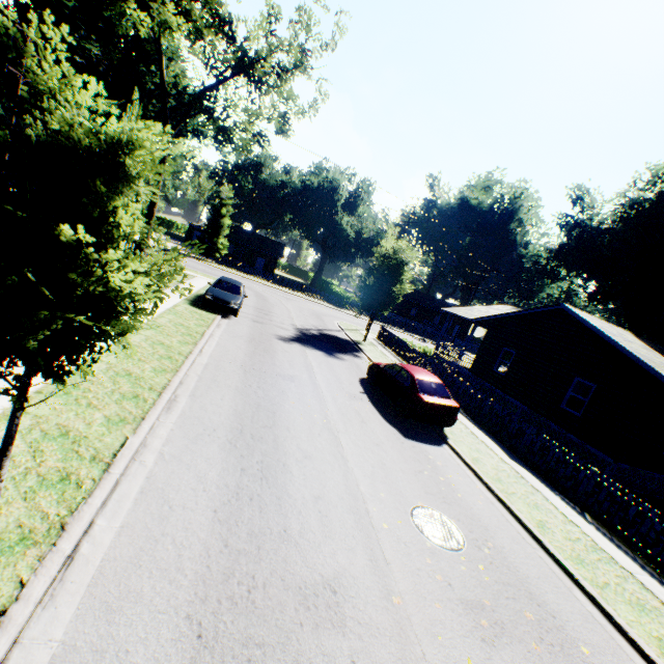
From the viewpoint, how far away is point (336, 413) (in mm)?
10461

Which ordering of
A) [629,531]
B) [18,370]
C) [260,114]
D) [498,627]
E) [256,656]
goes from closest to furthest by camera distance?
[256,656]
[498,627]
[18,370]
[629,531]
[260,114]

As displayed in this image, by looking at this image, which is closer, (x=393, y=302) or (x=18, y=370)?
(x=18, y=370)

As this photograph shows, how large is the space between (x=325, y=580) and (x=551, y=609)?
4.25 metres

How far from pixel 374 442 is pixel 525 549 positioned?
160 inches

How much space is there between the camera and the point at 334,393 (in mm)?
12117

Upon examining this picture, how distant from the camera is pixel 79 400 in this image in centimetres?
632

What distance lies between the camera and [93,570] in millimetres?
3768

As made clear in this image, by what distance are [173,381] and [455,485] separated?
7843mm

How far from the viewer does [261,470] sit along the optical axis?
21.3 feet

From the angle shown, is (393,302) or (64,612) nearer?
(64,612)

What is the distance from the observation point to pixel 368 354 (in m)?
21.0

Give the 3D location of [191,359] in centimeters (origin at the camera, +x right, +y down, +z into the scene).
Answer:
(-429, 84, 1012)

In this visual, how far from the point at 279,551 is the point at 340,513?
1.58 meters

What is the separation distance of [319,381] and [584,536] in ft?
29.0

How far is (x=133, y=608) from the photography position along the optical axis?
355cm

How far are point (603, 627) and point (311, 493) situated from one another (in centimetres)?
557

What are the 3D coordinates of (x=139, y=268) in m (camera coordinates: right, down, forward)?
(-1.93, -0.64, 3.33)

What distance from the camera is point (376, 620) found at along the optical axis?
14.4ft

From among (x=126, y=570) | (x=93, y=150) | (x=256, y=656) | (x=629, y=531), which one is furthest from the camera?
(x=629, y=531)

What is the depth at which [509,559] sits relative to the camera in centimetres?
665

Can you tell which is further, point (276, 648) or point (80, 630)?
point (276, 648)

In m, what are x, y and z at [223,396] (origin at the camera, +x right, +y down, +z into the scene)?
(-2.88, 1.72, 8.83)
